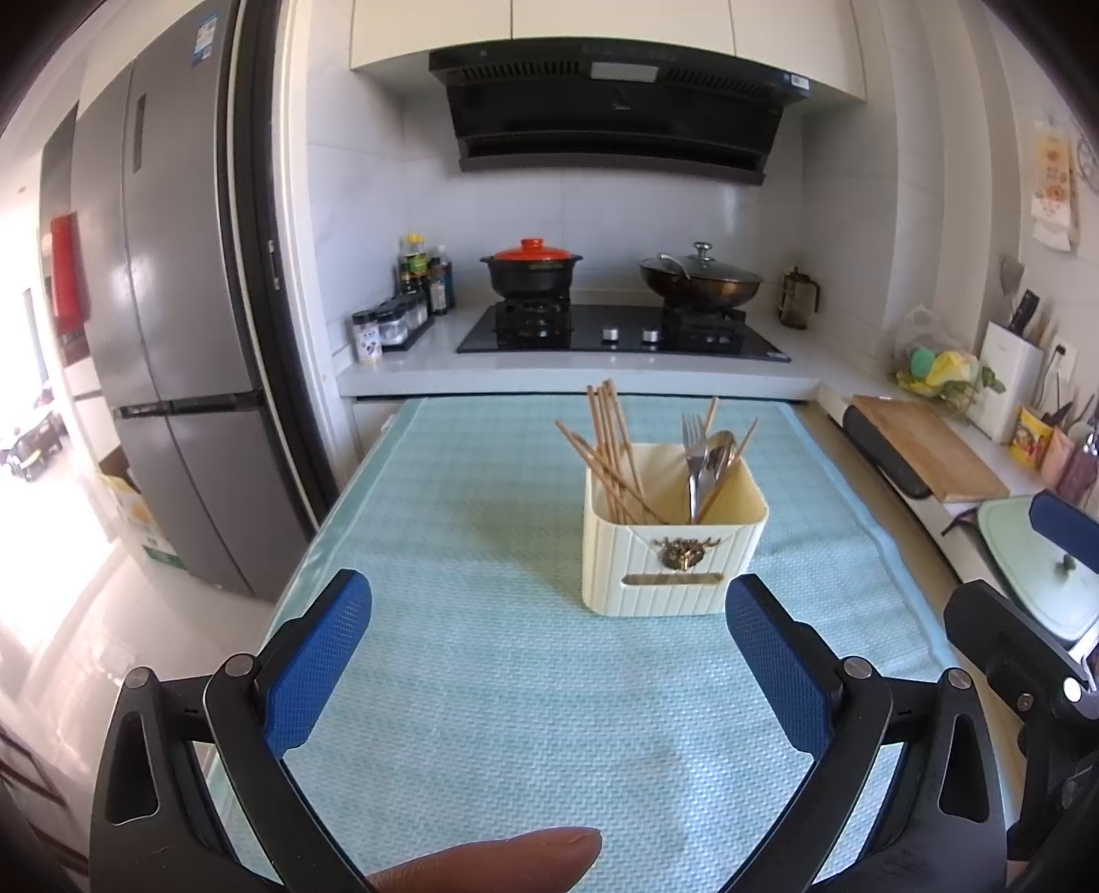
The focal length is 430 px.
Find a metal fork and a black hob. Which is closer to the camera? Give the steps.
Metal fork: at (692, 423), depth ~ 41.8 cm
Black hob: at (558, 323), depth ~ 98.1 cm
Depths: 41.8 < 98.1
Closer: metal fork
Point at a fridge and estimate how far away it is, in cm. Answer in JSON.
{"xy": [215, 373], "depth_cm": 74.2}
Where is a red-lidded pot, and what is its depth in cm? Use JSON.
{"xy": [536, 270], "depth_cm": 91.1}
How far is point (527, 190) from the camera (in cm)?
108.6
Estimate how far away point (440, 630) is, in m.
0.38
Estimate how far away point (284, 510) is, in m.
0.94
